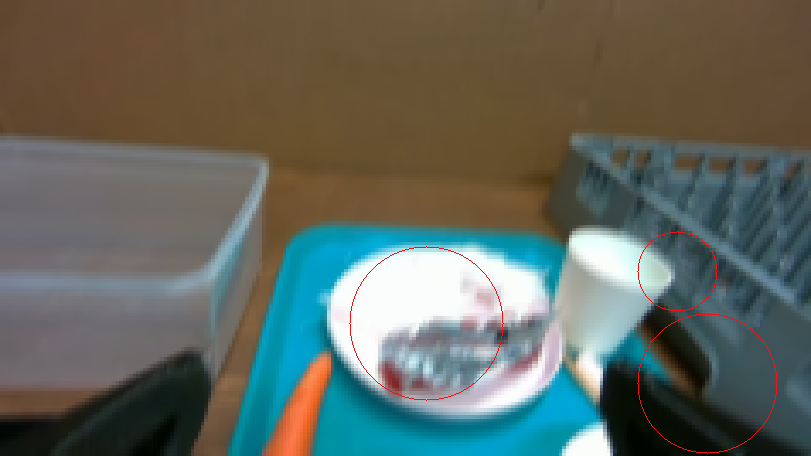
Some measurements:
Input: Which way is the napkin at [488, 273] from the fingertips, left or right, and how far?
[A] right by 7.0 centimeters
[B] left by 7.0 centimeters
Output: [A]
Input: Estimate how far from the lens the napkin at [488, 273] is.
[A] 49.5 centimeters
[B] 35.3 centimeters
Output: [B]
